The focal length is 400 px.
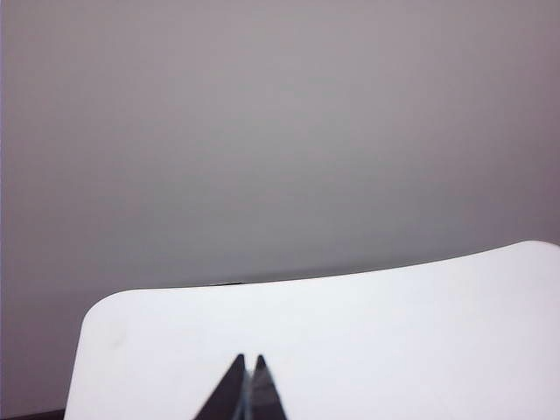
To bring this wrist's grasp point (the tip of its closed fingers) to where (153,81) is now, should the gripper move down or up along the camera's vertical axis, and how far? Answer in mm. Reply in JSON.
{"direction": "up", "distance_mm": 253}

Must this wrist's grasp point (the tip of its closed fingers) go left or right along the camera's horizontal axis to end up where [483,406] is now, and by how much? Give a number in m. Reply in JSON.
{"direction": "right", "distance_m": 0.198}

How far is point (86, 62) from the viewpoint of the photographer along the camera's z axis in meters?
0.623

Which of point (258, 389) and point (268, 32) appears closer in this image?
point (258, 389)

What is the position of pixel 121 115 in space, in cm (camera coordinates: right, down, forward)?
(-28.2, -16.3, 67.7)

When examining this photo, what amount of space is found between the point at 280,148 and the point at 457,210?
0.509 meters

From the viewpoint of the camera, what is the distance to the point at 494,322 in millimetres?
491

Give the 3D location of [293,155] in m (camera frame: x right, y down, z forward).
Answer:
(0.012, -0.113, 0.805)

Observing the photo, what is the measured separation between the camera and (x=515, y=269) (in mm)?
590

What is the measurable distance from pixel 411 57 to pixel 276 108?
0.918 ft

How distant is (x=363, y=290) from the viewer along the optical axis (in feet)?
1.731

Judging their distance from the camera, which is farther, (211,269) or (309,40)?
(211,269)

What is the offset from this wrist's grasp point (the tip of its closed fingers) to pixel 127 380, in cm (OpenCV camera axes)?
(-14.4, 12.4, 28.7)

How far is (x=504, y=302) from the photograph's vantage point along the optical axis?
0.526 metres

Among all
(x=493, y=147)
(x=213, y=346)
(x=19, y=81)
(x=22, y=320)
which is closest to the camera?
(x=213, y=346)

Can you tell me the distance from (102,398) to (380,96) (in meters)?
0.684

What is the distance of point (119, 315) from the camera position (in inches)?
18.00

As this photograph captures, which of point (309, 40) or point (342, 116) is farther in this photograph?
point (342, 116)

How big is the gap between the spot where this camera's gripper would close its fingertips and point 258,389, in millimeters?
11

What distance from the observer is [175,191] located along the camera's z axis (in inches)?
30.47

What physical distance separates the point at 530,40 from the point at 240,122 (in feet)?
2.033

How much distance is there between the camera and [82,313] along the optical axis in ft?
2.835

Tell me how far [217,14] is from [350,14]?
0.230m

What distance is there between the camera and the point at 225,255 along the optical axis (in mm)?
887

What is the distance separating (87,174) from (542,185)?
107.5 centimetres

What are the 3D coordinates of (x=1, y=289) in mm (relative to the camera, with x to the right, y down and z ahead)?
(-564, 154, 784)

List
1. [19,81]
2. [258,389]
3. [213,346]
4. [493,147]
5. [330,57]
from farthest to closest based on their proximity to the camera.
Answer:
[493,147] → [330,57] → [19,81] → [213,346] → [258,389]
